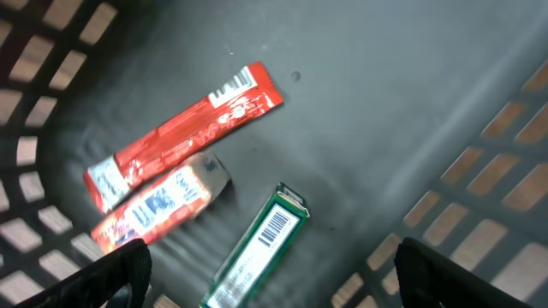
Q: can u tell if the green packet located at (255, 255) is left or right of gripper
Use a full sentence.
A: For alignment with the green packet located at (255, 255), the direction of travel is left.
Q: can u tell if the red snack packet located at (248, 97) is left or right of gripper
Use a full sentence.
A: For alignment with the red snack packet located at (248, 97), the direction of travel is left.
Q: What vertical correction in the tool frame aligns the tool tip with the green packet located at (255, 255), in cm? Use a full sentence.
A: To bring the jaws onto the green packet located at (255, 255) vertically in the wrist view, the gripper should travel 6.2 centimeters down.
Q: How far is the green packet located at (255, 255) beyond where the jaws currently end, along the gripper axis, in cm? Use a full sentence.
A: Along the gripper's pointing direction, the green packet located at (255, 255) lies ahead of the fingertips by 5.9 centimeters.
Q: Distance from the jaw tips to the red snack packet located at (248, 97) along the approach axis, in cm? Use a full sentence.
A: For the fingertips to be even with the red snack packet located at (248, 97), the arm must advance 12.1 centimeters.
